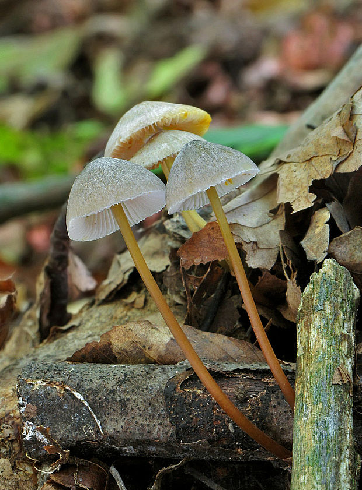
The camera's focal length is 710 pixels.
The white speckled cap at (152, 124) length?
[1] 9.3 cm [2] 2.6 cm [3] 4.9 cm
2

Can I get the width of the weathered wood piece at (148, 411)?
2.1 cm

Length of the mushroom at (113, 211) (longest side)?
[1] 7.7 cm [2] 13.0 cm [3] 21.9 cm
1

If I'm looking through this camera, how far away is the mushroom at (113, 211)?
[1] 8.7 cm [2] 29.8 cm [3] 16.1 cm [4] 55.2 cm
3

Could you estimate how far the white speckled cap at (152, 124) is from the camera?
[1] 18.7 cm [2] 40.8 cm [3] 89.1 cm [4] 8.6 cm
1

